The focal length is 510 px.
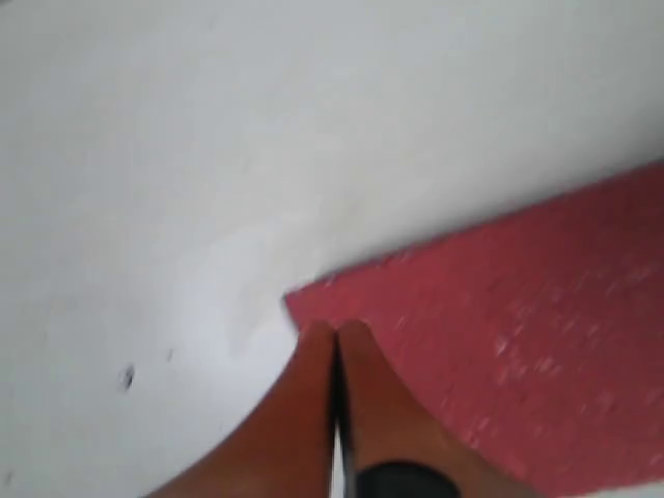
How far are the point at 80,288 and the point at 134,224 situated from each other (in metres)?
0.056

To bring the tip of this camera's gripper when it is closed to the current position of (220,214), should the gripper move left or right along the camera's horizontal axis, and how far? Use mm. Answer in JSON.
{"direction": "left", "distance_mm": 64}

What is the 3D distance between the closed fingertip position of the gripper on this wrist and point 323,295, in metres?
0.148

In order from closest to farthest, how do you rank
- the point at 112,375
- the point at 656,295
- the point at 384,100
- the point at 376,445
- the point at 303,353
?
the point at 376,445
the point at 303,353
the point at 656,295
the point at 384,100
the point at 112,375

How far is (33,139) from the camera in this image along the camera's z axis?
31.8cm

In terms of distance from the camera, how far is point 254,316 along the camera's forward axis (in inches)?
11.31

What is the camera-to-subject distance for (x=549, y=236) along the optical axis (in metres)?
0.229

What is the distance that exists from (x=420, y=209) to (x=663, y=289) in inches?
4.26

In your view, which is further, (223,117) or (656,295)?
(223,117)

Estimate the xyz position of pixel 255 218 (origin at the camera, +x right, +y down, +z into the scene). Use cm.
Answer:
(-4.1, -0.4, 28.3)

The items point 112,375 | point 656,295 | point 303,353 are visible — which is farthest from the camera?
point 112,375

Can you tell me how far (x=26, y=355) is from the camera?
332 millimetres

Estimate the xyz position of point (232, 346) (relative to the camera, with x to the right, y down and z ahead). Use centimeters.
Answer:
(-5.6, 6.9, 29.2)

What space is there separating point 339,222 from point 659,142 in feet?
0.495

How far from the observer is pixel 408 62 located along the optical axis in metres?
0.257

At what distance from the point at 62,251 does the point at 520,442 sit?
27.9 centimetres

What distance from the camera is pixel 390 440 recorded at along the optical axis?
71mm

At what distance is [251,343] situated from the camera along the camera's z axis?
0.289 metres

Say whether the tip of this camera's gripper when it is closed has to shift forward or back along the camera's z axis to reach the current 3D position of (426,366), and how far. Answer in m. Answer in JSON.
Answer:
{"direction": "forward", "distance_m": 0.132}

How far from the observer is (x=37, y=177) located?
1.047ft

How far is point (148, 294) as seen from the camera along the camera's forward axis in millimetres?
304

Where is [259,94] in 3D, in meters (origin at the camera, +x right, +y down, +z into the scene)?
(-0.038, -0.071, 0.278)

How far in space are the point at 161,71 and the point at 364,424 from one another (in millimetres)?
268

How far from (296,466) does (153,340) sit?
0.869 feet

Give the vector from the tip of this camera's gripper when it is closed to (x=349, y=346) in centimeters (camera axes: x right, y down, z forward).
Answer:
(0.2, -0.8, -1.8)

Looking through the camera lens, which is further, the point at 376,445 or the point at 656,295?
the point at 656,295

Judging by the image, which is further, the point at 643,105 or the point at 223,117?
the point at 223,117
